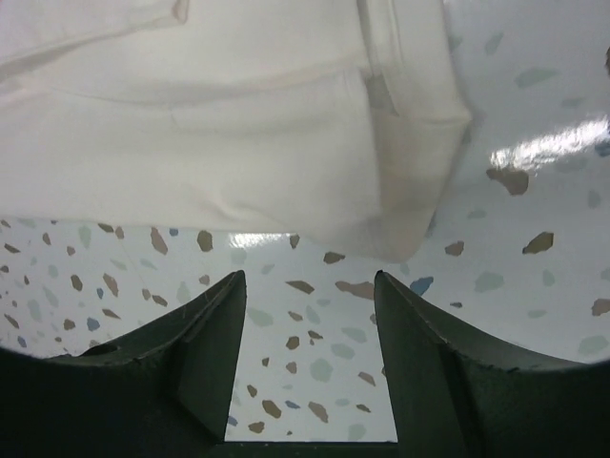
Prompt: How far forward is the white cloth at column 232, row 119, measured from the fingertips along where the gripper points? I need it in cm. Digits only.
Response: 9.7

Prompt: Work out how far left or right the white cloth at column 232, row 119 is from the claw. I need it in cm. Digits only. Count right as positive.
Response: -4.3

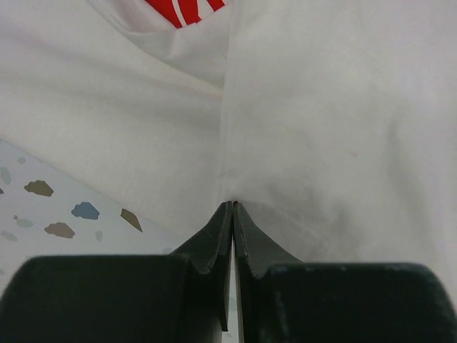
Prompt: How far forward is the white cloth at column 325, row 131, measured from the fingertips along where the gripper points? I need it in cm. Digits only.
Response: 2.1

Prompt: Work out how far left or right the white cloth at column 325, row 131 is from the claw. I need it in cm. Digits only. Use signs: + is right.
Response: 4.5

